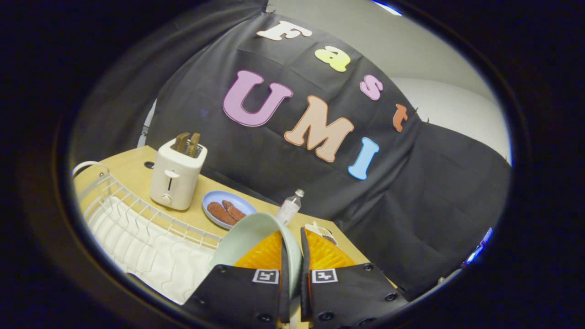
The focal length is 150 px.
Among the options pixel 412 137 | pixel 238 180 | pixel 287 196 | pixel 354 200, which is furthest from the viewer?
pixel 412 137

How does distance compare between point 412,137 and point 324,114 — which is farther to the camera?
point 412,137

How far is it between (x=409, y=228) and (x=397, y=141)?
828 mm

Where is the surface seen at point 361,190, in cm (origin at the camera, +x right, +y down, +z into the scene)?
(46.6, 16.2, 96.6)

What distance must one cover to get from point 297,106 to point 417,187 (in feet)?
3.773

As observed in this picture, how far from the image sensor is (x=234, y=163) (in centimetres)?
73.6

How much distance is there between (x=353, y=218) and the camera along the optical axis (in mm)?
1005

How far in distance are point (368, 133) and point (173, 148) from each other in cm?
107.5

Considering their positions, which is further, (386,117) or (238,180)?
(386,117)

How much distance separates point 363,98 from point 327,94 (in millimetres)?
306

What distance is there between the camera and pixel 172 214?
0.286 metres

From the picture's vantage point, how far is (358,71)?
31.09 inches

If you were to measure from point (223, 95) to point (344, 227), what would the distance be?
49.16 inches

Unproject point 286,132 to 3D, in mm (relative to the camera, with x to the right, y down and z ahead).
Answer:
(-46, -232, 767)

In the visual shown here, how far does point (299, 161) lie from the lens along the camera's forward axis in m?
0.828

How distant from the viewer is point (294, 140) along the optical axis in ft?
2.596

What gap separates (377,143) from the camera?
972 mm

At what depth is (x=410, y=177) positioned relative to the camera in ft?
3.302

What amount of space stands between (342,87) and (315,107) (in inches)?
10.89

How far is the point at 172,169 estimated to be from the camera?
274 millimetres

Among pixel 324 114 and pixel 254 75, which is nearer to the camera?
pixel 254 75

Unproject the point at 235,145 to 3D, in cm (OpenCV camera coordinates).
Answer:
(-30.4, -14.8, 71.0)

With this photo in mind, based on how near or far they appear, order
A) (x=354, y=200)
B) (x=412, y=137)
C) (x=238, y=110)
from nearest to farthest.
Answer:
(x=238, y=110)
(x=354, y=200)
(x=412, y=137)
